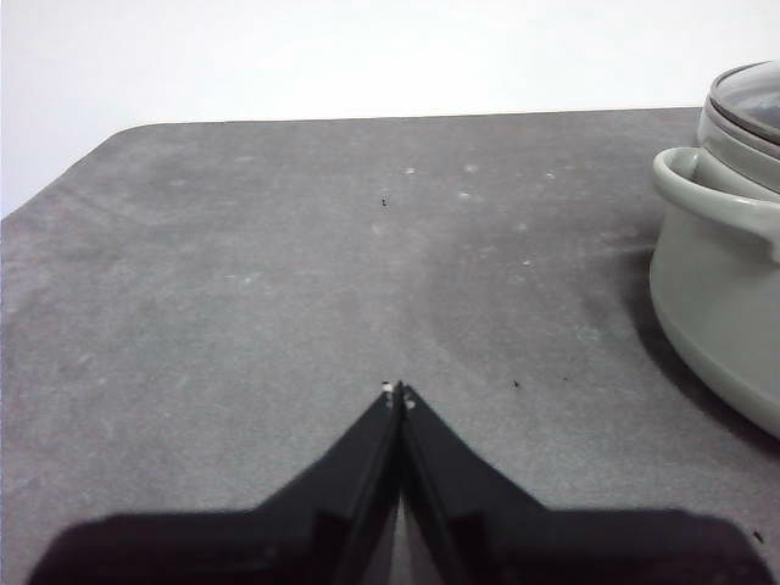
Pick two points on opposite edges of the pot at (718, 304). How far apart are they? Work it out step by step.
Physical size ≈ 16.6 cm
Edges: (714, 79), (714, 393)
Size in the image = 393 - 79 = 314 px
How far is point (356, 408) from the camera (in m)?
0.299
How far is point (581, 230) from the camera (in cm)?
46.5
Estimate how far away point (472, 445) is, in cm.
27.6
